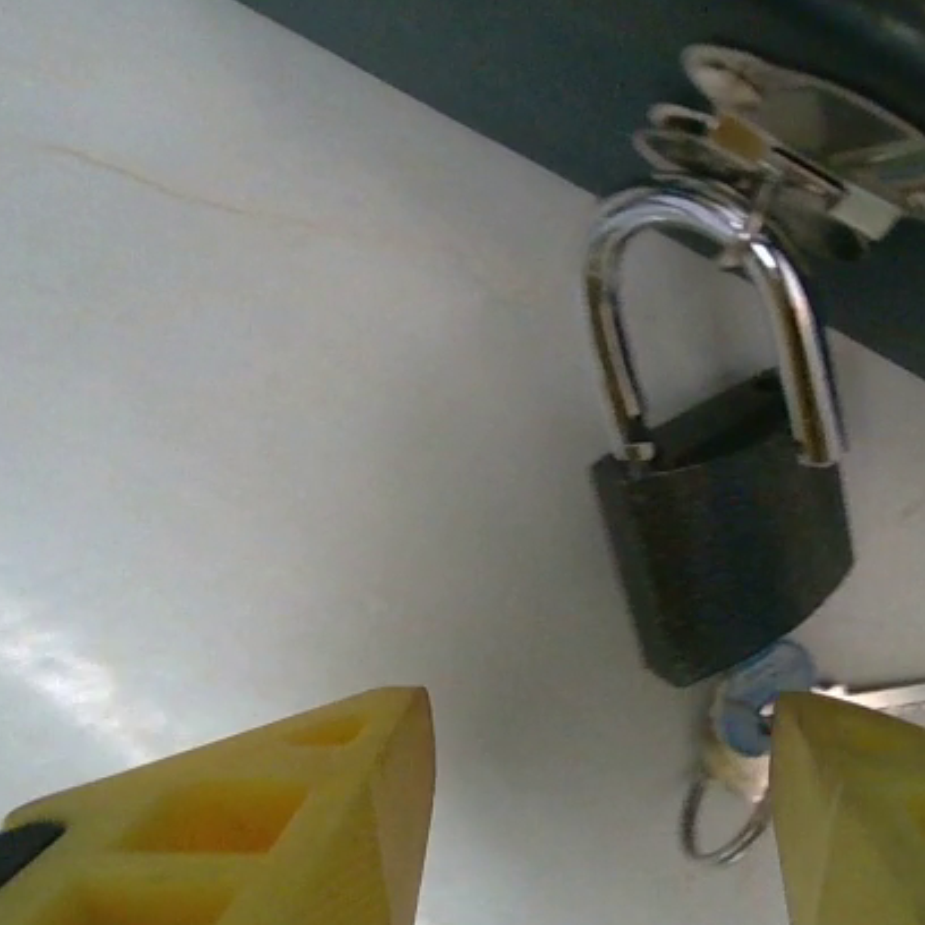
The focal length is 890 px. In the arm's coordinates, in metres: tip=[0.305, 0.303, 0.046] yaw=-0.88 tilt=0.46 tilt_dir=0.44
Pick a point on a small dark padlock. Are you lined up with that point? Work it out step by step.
Small dark padlock: pixel (724, 529)
Where the gripper would land: (580, 658)
Offset right in the image ≈ 0.014 m
Offset up in the image ≈ 0.021 m
Image right, in the arm's axes = (cos(yaw), sin(yaw)) = (cos(-0.88), sin(-0.88)) = (0.637, -0.771)
Image up, in the arm's axes = (-sin(yaw), cos(yaw)) = (0.771, 0.637)
Move = offset right × image right + offset up × image up = 0.014 × (0.637, -0.771) + 0.021 × (0.771, 0.637) = (0.025, 0.003) m
Target = tip + move = (0.305, 0.303) + (0.025, 0.003) = (0.330, 0.306) m
Length of the move = √(0.025² + 0.003²) = 0.025 m
Lined up (within 0.02 m)? 0.025 ≥ 0.02, so no
